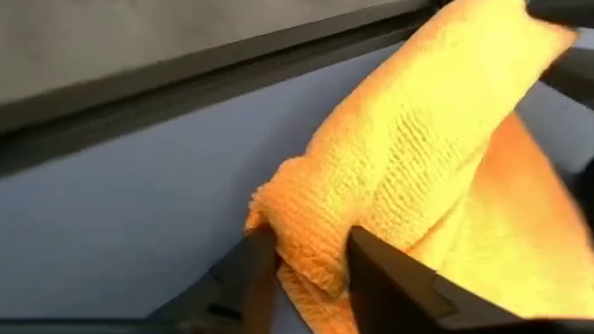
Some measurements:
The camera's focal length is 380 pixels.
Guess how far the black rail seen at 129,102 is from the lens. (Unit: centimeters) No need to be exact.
Roughly 9 centimeters
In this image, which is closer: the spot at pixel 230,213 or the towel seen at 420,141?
The spot at pixel 230,213
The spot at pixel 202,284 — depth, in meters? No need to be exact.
Roughly 0.07 meters
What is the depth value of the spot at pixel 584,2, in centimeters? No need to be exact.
Roughly 16 centimeters
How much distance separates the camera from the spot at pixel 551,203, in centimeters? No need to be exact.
Roughly 19 centimeters
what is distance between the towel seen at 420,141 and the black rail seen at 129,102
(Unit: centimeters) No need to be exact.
Roughly 9 centimeters
